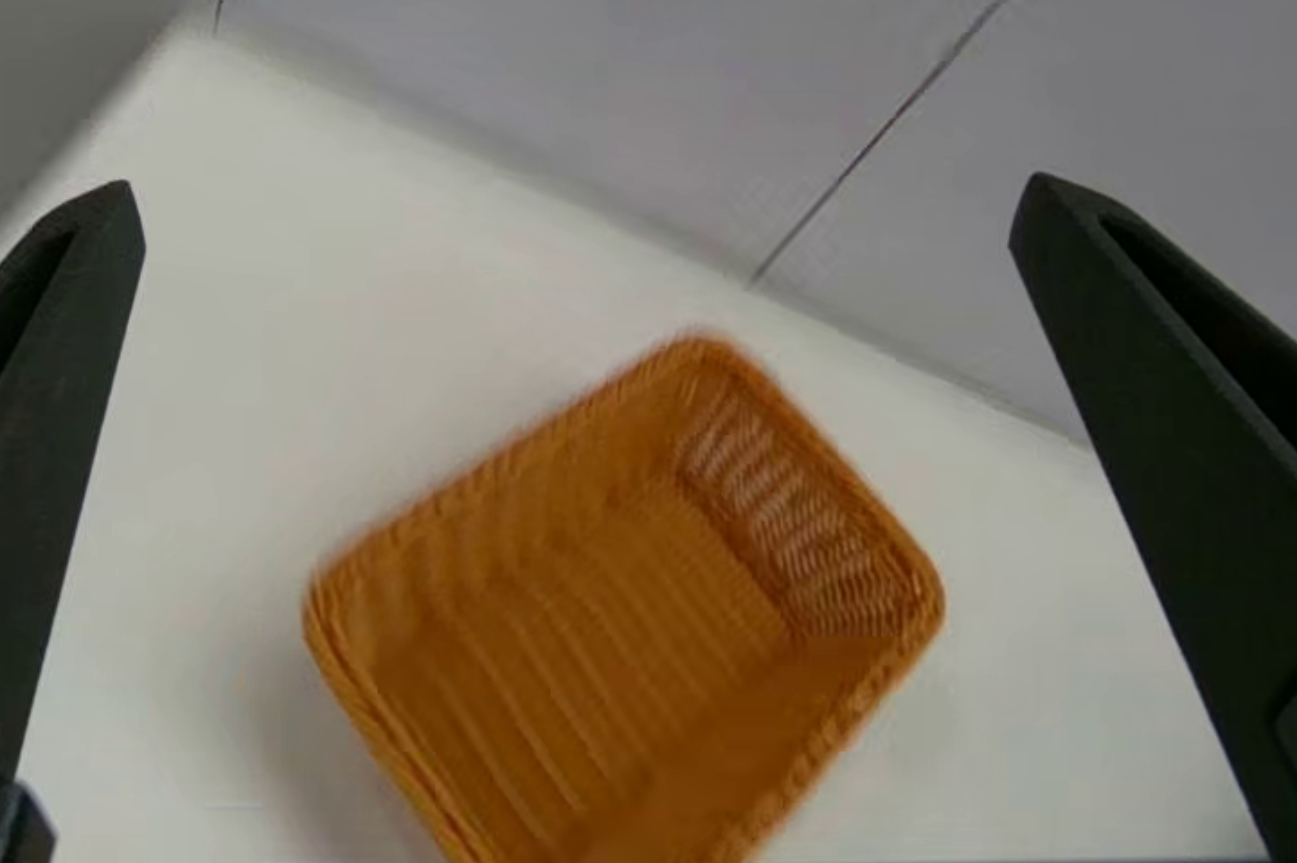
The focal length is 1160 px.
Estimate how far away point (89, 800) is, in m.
0.475
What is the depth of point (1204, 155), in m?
0.614
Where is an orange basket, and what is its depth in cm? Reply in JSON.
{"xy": [616, 637], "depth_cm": 60.1}
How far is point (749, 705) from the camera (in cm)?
58.6
